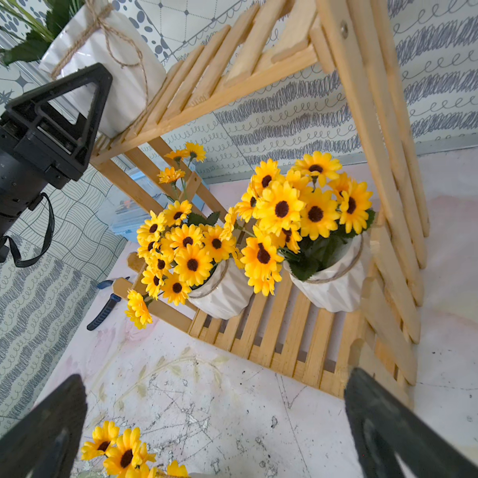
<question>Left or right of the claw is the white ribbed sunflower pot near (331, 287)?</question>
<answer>The white ribbed sunflower pot near (331, 287)? right.</answer>
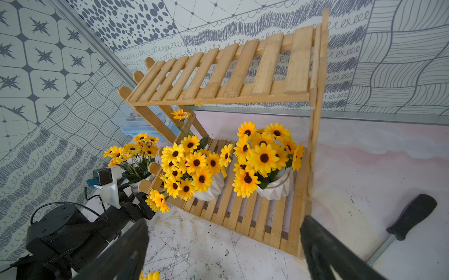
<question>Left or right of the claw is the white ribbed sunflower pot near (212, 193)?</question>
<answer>The white ribbed sunflower pot near (212, 193)? left.</answer>
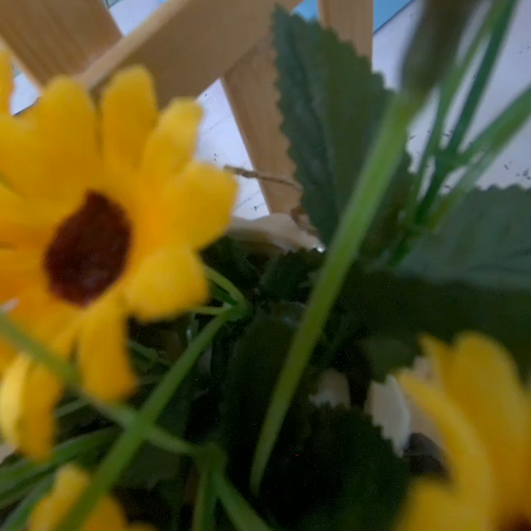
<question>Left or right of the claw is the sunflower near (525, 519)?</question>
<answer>The sunflower near (525, 519)? right.</answer>
